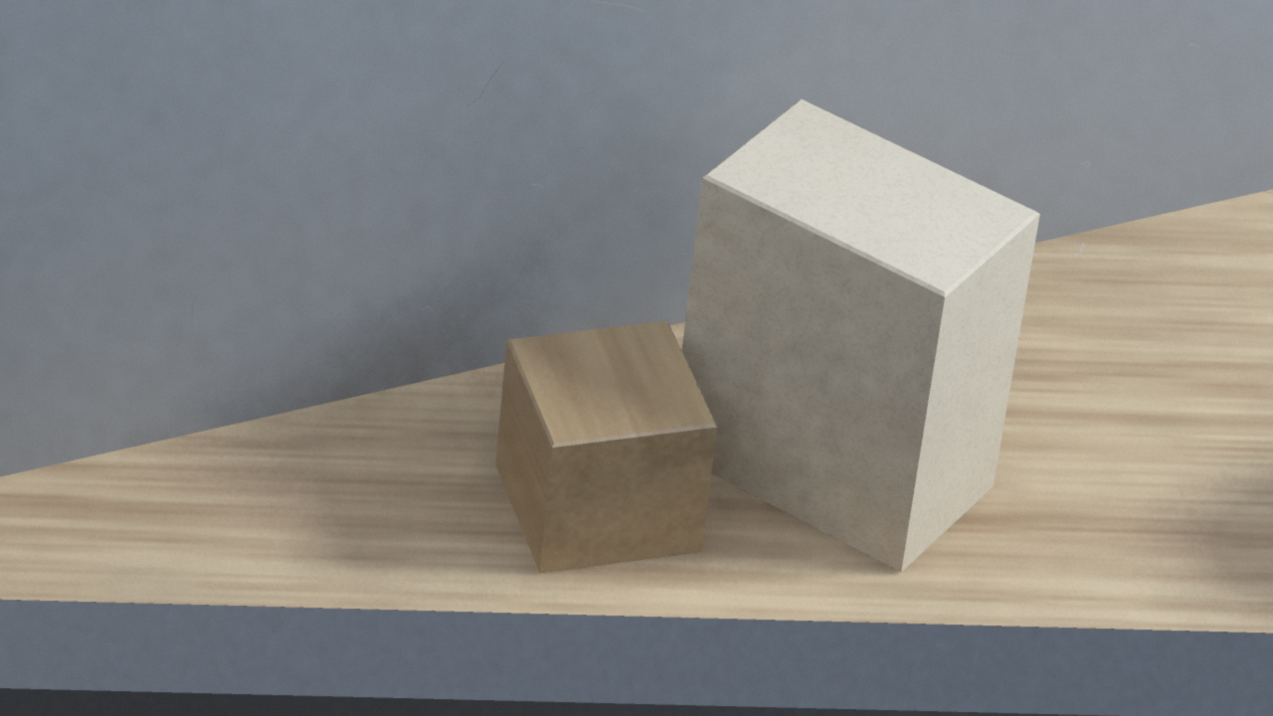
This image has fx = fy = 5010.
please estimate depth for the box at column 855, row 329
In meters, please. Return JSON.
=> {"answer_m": 1.18}
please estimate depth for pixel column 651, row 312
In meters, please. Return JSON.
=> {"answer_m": 1.28}
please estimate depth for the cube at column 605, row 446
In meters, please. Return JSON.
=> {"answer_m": 1.18}
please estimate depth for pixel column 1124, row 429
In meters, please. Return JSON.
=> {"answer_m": 1.26}
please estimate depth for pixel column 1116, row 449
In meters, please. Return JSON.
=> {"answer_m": 1.26}
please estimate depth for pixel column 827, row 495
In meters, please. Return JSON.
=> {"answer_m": 1.22}
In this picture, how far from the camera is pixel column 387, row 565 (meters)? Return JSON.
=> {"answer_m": 1.20}
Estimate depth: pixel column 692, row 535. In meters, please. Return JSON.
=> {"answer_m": 1.21}
